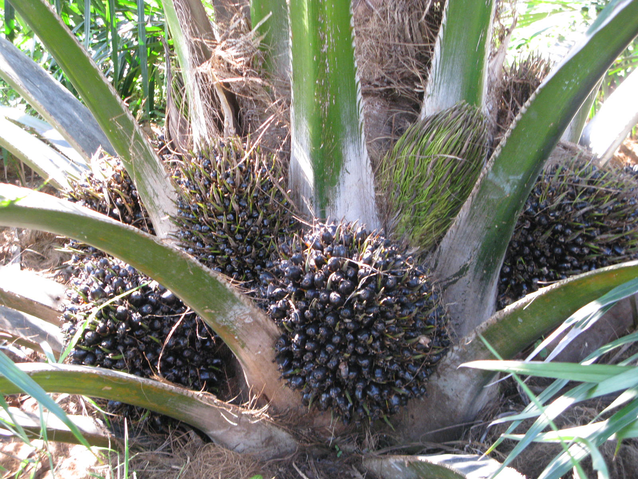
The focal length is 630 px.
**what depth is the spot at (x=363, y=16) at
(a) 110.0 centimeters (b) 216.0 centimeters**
(a) 110.0 centimeters

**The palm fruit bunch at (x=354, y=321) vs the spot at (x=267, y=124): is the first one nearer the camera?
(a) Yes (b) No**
(a) Yes

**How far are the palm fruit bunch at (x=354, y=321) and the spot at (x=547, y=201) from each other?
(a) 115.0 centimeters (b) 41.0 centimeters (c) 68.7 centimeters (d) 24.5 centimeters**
(b) 41.0 centimeters

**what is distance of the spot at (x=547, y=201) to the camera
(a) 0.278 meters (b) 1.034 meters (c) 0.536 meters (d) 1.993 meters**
(b) 1.034 meters

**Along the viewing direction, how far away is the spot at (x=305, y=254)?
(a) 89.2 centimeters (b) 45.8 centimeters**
(a) 89.2 centimeters

